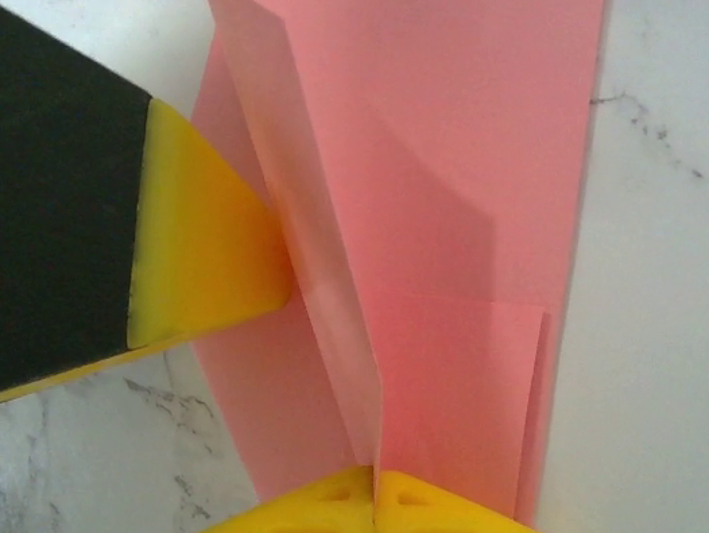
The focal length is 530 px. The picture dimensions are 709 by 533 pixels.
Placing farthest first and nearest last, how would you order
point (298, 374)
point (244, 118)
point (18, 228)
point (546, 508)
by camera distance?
point (244, 118) → point (298, 374) → point (546, 508) → point (18, 228)

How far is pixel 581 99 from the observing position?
97 mm

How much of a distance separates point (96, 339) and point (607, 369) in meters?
0.075

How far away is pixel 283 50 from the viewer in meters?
0.122

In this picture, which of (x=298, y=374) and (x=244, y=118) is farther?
(x=244, y=118)

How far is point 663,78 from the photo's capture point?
9.1 centimetres

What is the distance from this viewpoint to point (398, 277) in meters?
0.101

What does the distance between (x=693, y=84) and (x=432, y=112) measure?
0.045 metres

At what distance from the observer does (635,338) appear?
0.272 ft

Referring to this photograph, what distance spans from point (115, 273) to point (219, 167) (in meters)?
0.025

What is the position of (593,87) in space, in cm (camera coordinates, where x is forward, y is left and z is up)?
(9.7, -4.4, 3.3)

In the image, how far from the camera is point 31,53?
67 millimetres

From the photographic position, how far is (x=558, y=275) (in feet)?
0.297

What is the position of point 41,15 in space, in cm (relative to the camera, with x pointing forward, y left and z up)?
(19.0, 10.8, 8.7)

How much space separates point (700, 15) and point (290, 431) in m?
0.107

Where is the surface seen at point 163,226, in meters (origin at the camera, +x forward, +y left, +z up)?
(0.071, 0.025, 0.005)

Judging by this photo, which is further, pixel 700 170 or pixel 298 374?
pixel 298 374

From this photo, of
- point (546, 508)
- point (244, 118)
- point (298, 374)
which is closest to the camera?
point (546, 508)

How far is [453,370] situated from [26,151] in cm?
7.1

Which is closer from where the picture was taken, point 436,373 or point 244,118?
point 436,373

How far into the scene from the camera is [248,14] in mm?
133

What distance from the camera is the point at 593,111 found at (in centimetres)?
9.5
